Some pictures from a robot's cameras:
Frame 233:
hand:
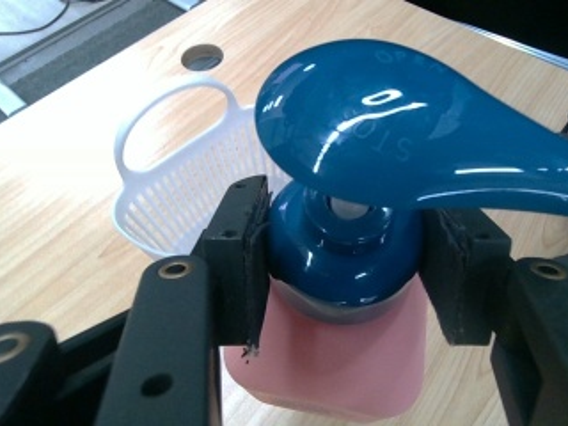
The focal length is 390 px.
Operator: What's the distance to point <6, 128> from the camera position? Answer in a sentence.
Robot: Seen from the camera, point <6, 128> lies at a depth of 423 mm.
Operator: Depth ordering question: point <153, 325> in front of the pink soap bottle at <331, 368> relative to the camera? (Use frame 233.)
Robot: yes
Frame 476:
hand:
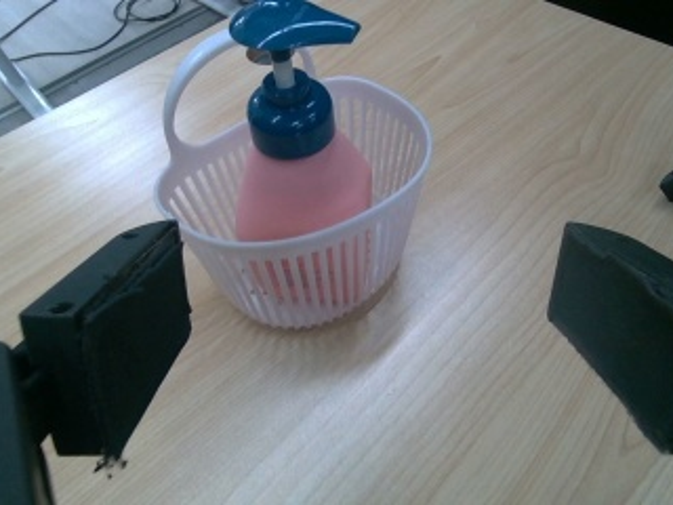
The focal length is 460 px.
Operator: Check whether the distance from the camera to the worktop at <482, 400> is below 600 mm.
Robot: yes
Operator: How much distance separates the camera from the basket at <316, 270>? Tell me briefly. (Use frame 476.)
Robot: The depth of the basket at <316, 270> is 228 mm.
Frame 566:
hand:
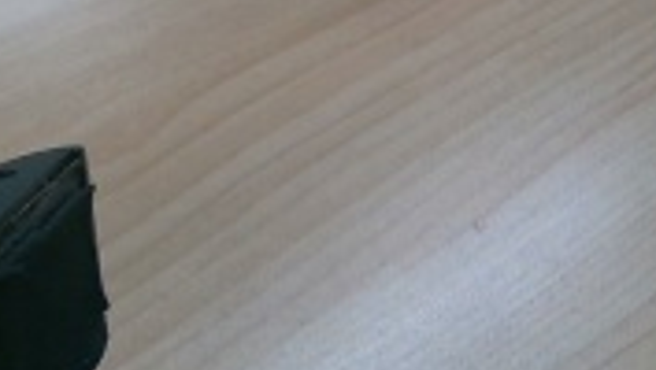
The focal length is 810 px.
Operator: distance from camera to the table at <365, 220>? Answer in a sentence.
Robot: The range from the camera to the table at <365, 220> is 194 mm.
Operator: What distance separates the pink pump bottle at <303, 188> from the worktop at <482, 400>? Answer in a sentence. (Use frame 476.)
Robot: The 3D distance between the pink pump bottle at <303, 188> and the worktop at <482, 400> comes to 151 mm.
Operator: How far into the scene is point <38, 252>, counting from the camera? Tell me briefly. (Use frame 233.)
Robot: Looking through the camera, point <38, 252> is about 343 mm away.
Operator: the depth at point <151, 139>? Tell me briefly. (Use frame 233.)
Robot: Point <151, 139> appears at a camera distance of 401 mm.
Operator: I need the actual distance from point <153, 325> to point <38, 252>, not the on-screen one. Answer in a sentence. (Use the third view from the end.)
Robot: Measured point to point, point <153, 325> and point <38, 252> are 337 mm apart.
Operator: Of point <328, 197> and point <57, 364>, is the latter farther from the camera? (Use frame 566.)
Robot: no
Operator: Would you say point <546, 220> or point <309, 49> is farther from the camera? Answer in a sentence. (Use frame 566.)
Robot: Of point <546, 220> and point <309, 49>, the one farther from the camera is point <309, 49>.
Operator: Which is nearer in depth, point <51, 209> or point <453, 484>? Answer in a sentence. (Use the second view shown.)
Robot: Measured from the camera, the closer of point <51, 209> and point <453, 484> is point <453, 484>.
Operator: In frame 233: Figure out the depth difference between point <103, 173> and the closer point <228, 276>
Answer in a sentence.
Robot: Along the viewing axis, point <103, 173> lies beyond point <228, 276> by 300 mm.
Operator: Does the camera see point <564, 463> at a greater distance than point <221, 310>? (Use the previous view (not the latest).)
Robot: no
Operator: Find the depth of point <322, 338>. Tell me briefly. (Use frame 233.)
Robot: From the lens, point <322, 338> is about 102 mm away.
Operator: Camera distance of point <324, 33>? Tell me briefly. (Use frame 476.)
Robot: The z-distance from the camera to point <324, 33> is 161 mm.
